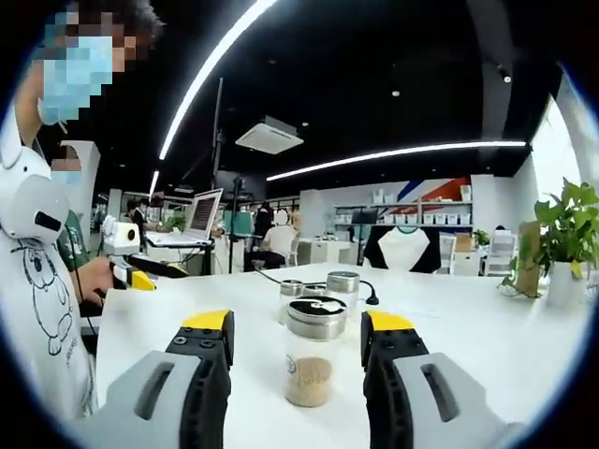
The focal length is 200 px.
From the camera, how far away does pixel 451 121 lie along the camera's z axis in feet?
7.506

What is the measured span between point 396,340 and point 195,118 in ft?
12.590

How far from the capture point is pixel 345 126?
10.557ft

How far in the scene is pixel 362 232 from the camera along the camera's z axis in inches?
162.74

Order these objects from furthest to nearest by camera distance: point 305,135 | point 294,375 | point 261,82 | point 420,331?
point 305,135
point 261,82
point 420,331
point 294,375

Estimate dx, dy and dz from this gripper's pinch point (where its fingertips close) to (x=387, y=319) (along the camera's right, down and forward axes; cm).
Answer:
(3.6, -0.4, -3.9)

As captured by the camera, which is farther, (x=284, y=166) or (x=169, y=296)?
(x=284, y=166)

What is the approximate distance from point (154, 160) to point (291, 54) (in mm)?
4561

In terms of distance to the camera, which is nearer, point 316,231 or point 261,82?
point 261,82

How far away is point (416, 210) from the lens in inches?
177.59

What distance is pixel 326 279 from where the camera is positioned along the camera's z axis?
2.608 ft

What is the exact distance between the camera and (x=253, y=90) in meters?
2.327

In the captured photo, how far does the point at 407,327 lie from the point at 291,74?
9.181ft

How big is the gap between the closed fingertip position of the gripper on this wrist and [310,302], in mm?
55

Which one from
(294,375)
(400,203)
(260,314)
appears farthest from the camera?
(400,203)

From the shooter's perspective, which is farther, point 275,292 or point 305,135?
point 305,135

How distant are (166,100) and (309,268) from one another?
10.771 feet

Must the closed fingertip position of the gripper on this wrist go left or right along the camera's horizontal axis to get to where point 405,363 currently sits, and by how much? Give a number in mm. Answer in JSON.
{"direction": "right", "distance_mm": 27}

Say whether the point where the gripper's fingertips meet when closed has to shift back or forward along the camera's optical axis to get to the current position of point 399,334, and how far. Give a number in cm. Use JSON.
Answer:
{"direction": "back", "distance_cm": 5.6}

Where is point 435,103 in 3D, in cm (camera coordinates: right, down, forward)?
(209.9, -184.3, 203.7)

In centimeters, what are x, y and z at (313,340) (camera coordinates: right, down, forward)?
(1.2, 10.1, 14.7)

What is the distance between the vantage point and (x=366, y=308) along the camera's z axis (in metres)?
0.455

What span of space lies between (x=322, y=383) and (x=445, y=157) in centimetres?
543.7

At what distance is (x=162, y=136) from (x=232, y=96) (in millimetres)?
1990

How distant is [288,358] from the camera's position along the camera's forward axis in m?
0.157

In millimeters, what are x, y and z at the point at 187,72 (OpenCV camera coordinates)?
(-1455, -1983, 1689)

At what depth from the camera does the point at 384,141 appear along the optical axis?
11.604 feet
